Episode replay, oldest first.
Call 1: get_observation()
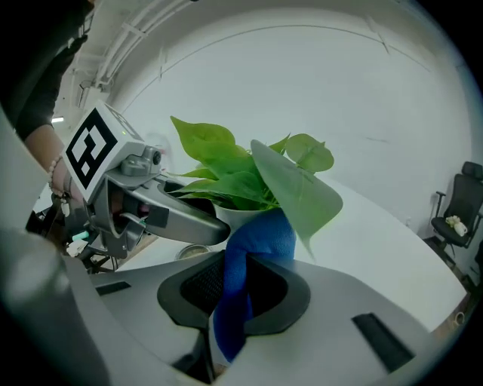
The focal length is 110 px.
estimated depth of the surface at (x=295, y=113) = 0.63 m.
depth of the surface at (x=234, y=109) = 0.75 m.
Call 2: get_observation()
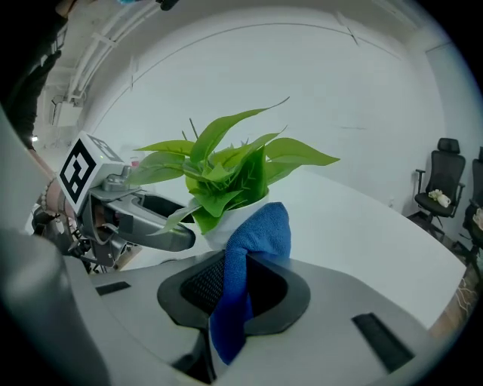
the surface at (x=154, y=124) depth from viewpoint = 0.81 m.
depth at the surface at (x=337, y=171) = 0.70 m.
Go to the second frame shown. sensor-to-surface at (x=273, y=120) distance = 0.68 m.
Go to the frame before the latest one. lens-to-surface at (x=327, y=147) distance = 0.63 m.
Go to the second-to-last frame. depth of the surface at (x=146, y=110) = 1.01 m.
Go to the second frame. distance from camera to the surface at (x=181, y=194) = 0.98 m.
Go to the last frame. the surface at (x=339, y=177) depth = 0.71 m.
